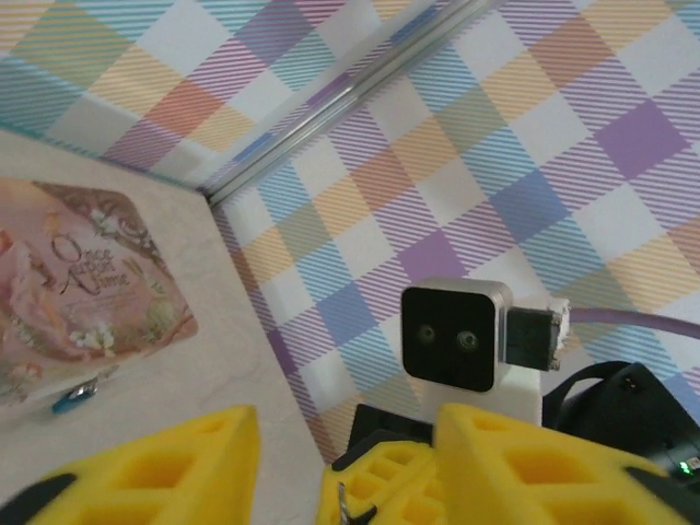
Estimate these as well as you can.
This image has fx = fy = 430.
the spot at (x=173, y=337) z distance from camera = 416 mm
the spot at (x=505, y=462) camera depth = 66 mm
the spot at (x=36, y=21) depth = 431 mm
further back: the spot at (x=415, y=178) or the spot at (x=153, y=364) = The spot at (x=415, y=178)
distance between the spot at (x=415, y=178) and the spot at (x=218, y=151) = 353 mm
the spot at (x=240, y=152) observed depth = 805 mm
